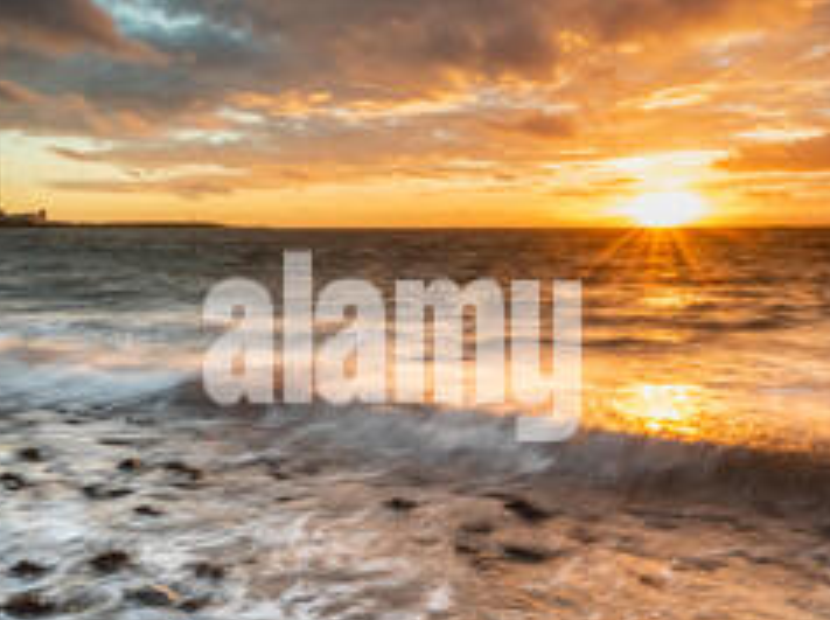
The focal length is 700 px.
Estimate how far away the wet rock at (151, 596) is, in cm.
402.3
